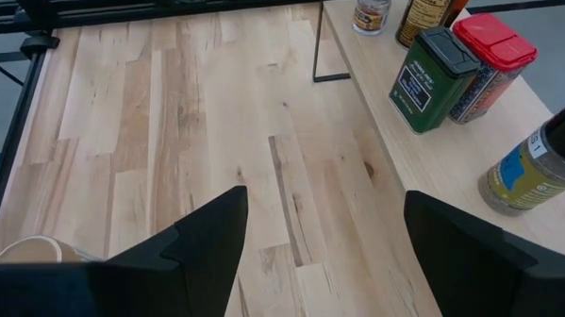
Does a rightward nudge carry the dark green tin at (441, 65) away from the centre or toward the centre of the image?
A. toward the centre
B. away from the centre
B
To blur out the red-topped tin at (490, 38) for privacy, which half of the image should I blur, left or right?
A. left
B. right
B
